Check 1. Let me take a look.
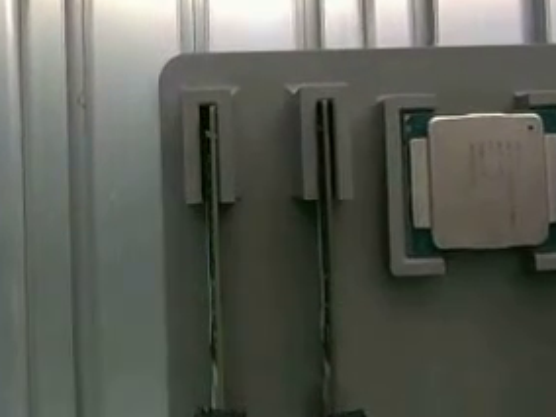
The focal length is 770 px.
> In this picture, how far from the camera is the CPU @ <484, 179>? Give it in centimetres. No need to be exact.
The CPU @ <484, 179> sits about 25 centimetres away.
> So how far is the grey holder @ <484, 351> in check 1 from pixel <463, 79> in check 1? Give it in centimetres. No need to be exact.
~9 centimetres
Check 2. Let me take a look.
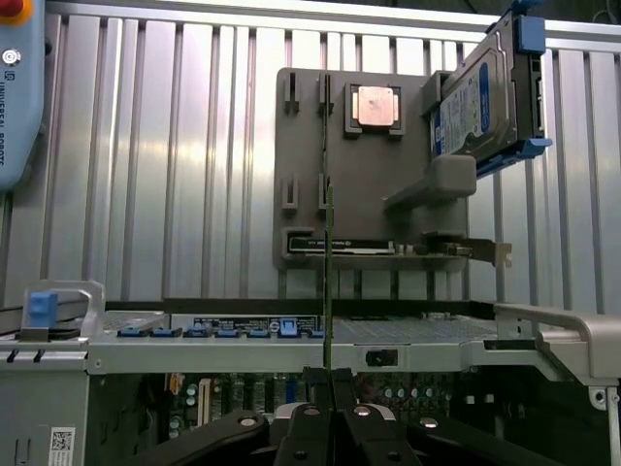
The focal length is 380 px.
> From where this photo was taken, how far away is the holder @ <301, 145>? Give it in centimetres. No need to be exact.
I'd estimate 41 centimetres.
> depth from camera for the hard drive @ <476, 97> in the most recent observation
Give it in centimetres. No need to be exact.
That's 32 centimetres.
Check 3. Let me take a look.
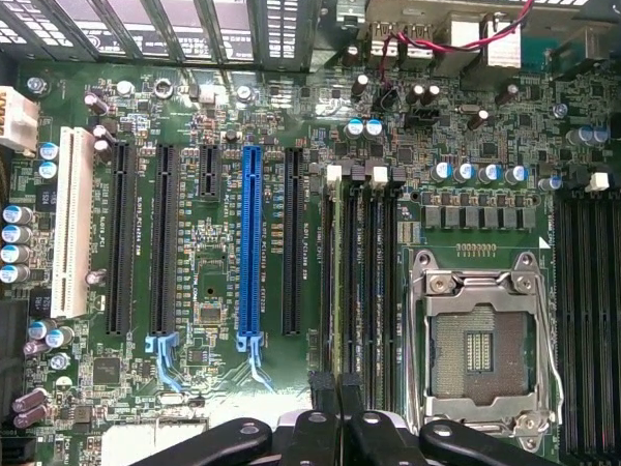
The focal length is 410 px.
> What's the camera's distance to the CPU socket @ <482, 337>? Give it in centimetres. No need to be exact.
Around 21 centimetres.
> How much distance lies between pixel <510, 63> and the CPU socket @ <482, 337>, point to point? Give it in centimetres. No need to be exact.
Around 13 centimetres, point to point.
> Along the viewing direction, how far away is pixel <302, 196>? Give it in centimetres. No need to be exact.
Approximately 20 centimetres.
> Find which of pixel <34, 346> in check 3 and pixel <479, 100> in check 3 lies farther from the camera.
Pixel <479, 100> in check 3 is the more distant one.
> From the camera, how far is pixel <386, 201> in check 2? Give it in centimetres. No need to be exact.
Its depth is about 40 centimetres.
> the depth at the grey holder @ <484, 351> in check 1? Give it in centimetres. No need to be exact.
Approximately 26 centimetres.
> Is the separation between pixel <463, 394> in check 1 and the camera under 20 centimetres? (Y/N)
N.
